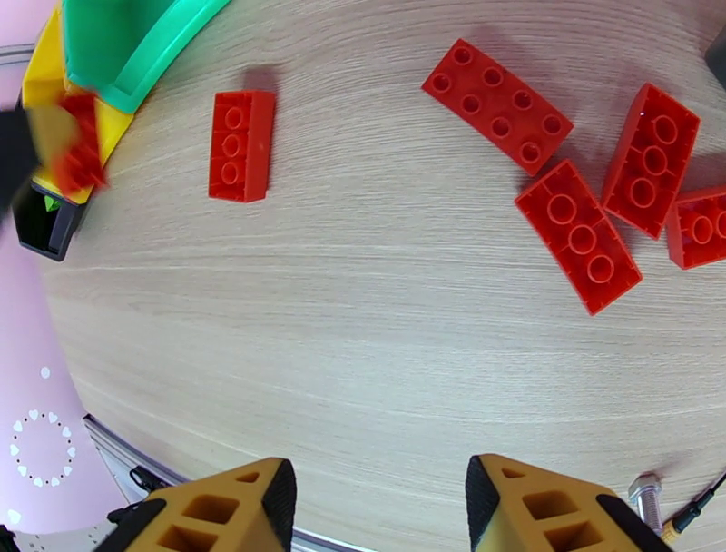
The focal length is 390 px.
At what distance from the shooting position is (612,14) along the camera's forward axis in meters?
0.118

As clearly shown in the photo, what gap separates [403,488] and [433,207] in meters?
0.203

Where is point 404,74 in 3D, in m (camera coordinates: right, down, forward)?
(0.014, -0.106, 0.170)

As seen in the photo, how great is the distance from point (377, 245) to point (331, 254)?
29mm

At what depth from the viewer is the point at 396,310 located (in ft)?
0.697

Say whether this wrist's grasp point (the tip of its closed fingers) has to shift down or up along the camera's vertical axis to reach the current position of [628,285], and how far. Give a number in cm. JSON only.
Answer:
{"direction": "up", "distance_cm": 4.9}

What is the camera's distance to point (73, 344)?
1.428ft

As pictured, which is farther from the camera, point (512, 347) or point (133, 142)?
point (133, 142)

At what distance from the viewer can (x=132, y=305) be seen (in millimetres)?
318

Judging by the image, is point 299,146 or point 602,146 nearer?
point 602,146

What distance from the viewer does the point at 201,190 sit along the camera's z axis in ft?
0.785

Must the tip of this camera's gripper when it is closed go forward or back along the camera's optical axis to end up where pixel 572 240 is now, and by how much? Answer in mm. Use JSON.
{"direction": "forward", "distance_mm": 58}

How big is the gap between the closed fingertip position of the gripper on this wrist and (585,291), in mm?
118

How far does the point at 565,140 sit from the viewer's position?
0.501 ft

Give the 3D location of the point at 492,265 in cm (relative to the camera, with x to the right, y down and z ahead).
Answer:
(5.8, -1.0, 18.5)

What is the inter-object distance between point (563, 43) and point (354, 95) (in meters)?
0.113

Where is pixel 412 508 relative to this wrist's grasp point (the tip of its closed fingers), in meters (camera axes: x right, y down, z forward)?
(0.027, 0.126, 0.171)

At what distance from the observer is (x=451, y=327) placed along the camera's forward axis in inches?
8.01

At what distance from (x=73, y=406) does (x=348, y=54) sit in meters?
0.773

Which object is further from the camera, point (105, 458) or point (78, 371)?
point (105, 458)

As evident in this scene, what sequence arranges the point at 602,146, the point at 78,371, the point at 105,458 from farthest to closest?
the point at 105,458 > the point at 78,371 > the point at 602,146

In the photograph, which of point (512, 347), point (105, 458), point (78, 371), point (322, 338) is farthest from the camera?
point (105, 458)

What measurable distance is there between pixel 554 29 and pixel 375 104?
0.337 ft

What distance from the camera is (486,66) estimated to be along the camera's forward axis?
14.0 cm

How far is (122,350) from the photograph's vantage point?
0.357 meters

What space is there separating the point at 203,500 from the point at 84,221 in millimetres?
398

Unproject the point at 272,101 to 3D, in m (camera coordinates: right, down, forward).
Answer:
(-0.058, -0.105, 0.193)
